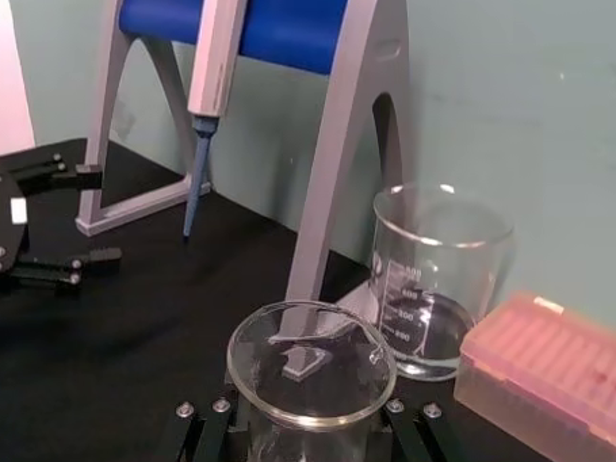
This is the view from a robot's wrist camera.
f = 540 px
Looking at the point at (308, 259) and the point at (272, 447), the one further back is the point at (308, 259).
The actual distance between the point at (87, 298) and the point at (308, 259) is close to 0.21 meters.
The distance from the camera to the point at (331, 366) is 0.17 meters.
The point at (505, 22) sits 0.36 meters from the camera.
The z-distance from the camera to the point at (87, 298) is 0.45 meters.
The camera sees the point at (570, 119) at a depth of 0.36 meters.
